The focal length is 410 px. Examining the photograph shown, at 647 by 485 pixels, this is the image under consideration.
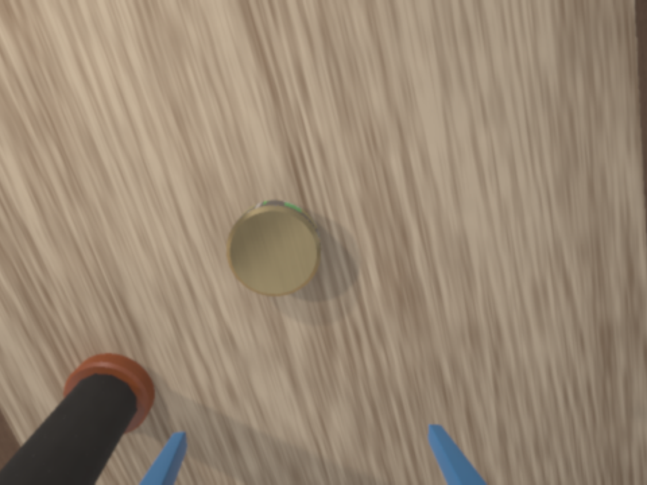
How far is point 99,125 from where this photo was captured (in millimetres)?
354

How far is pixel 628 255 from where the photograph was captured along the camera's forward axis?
0.408 meters

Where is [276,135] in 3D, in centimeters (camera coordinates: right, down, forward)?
(-4.3, -9.7, 36.3)

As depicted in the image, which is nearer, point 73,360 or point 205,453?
point 73,360

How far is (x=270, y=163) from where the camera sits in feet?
1.214

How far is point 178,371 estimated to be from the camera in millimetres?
424

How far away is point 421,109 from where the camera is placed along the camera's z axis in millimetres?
363

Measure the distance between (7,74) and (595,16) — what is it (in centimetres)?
50.1

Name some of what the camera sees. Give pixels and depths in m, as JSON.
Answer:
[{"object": "can", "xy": [274, 248], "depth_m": 0.356}]

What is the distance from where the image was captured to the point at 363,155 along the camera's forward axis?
0.372m

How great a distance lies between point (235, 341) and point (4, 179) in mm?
269

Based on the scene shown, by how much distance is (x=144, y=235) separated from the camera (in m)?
0.383

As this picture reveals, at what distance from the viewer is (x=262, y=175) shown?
1.222 feet

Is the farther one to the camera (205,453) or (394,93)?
(205,453)

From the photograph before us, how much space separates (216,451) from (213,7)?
45.1cm

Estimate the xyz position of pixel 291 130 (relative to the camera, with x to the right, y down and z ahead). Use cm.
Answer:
(-3.0, -10.1, 36.3)

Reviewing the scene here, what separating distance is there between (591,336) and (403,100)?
1.001ft
